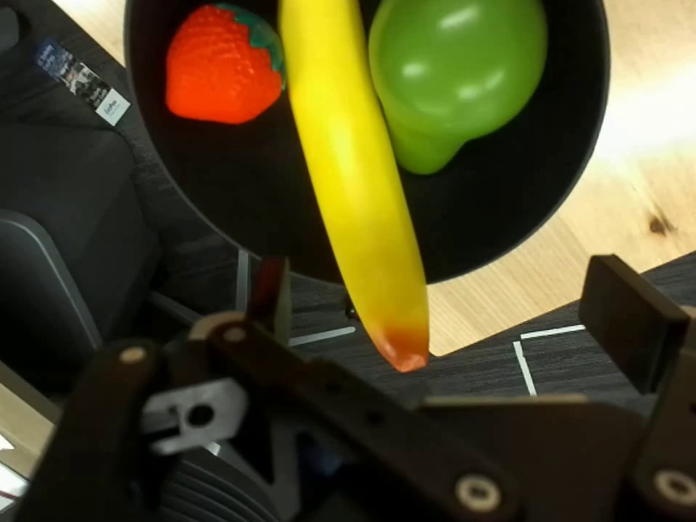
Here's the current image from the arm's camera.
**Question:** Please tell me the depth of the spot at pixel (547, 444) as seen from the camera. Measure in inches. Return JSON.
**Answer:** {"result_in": 3.4}

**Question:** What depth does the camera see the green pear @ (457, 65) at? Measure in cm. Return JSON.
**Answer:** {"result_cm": 17.8}

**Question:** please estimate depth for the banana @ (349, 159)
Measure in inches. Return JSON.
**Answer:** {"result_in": 8.5}

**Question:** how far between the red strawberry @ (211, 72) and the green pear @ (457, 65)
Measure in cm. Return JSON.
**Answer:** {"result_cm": 8.8}

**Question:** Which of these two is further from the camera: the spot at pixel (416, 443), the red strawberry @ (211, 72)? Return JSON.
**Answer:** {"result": "red strawberry @ (211, 72)"}

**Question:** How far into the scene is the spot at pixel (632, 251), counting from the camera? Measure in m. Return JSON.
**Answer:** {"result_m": 0.291}

